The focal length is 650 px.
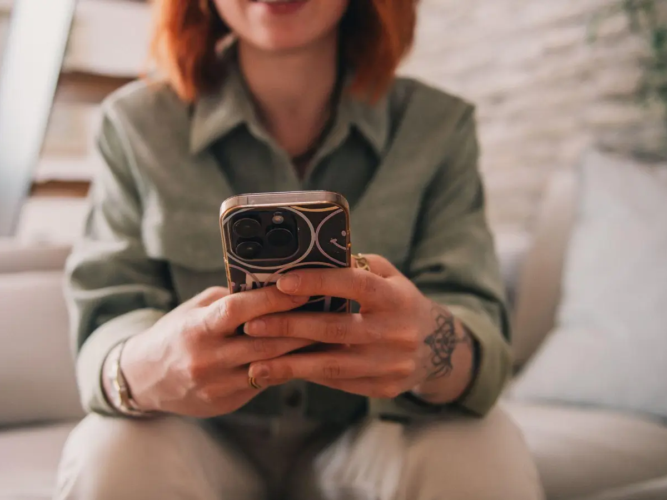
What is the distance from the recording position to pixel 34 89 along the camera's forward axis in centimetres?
155

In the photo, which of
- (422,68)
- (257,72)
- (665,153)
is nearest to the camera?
(257,72)

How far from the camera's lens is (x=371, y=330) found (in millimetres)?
575

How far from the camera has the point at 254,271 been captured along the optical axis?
520mm

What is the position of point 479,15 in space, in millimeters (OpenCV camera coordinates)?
(451, -728, 2026)

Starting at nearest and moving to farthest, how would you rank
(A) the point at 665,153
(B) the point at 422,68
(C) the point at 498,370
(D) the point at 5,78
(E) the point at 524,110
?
1. (C) the point at 498,370
2. (A) the point at 665,153
3. (D) the point at 5,78
4. (E) the point at 524,110
5. (B) the point at 422,68

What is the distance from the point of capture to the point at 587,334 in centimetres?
109

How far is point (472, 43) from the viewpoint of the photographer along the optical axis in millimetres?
2061

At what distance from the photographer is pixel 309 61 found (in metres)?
0.89

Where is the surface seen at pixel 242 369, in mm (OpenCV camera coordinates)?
(-85, 112, 600)

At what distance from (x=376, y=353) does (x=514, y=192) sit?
1436 millimetres

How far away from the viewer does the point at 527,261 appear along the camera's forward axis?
1353 mm

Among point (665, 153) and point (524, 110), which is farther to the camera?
point (524, 110)

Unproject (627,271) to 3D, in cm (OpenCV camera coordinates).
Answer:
(47, 3, 106)

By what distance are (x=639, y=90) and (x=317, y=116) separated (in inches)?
38.9

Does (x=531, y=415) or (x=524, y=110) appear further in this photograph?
(x=524, y=110)

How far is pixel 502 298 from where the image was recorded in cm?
81

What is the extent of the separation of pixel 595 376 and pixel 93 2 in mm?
3140

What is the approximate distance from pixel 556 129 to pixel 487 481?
1372mm

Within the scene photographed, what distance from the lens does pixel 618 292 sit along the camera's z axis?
106cm

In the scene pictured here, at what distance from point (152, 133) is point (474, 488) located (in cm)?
57

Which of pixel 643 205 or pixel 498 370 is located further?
pixel 643 205

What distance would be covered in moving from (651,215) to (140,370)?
85 centimetres
